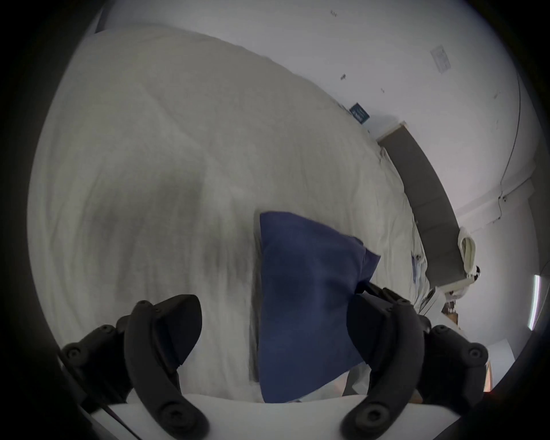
Give me the range from the camera to the spot at pixel (266, 107). A rough figure will do.
It's 278 millimeters away.
How far is the spot at pixel (266, 107) located from the spot at pixel (333, 114)? A rough figure will do.
approx 450 millimeters
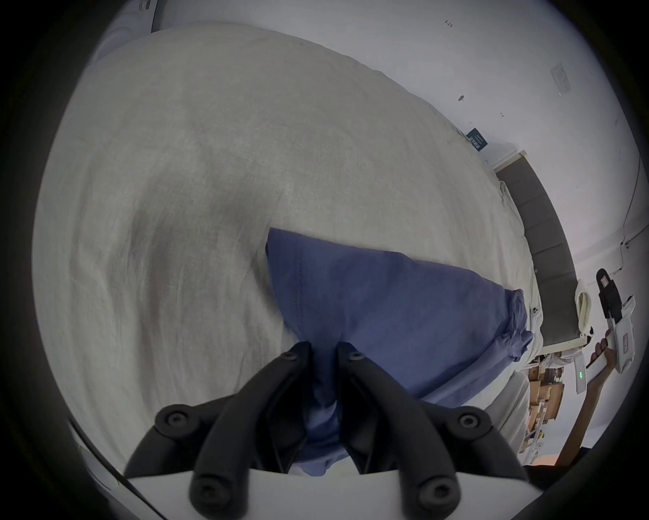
Give me the range from the camera to the spot at pixel (478, 165). A rough figure will do.
It's 608 millimeters away.
How far is the spot at pixel (280, 237) located from the spot at pixel (222, 140)? A rough figure will do.
approx 104 millimeters
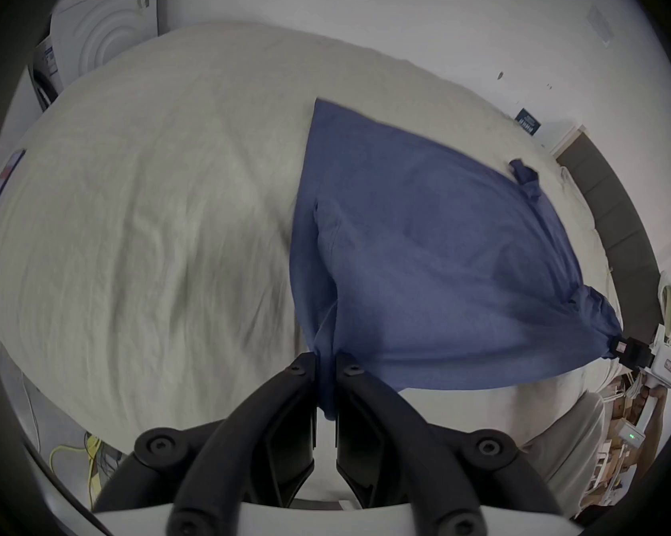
Give me the range from the camera to the spot at pixel (351, 212). A rough figure will do.
It's 209 millimeters away.
How far is the spot at pixel (251, 136) located from the spot at pixel (337, 149)? A rough figure will do.
approx 102 millimeters
